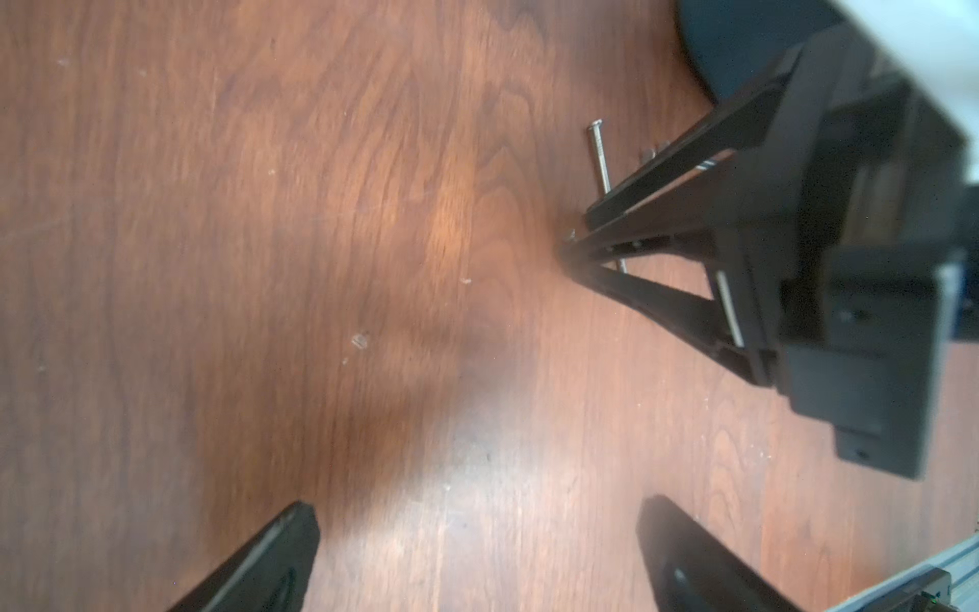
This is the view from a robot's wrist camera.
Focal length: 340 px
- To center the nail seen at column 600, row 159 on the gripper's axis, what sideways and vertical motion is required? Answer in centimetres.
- Go 5.6 centimetres to the right and 7.4 centimetres up.
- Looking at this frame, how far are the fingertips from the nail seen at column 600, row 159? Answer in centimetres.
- Estimated at 14.6 centimetres.
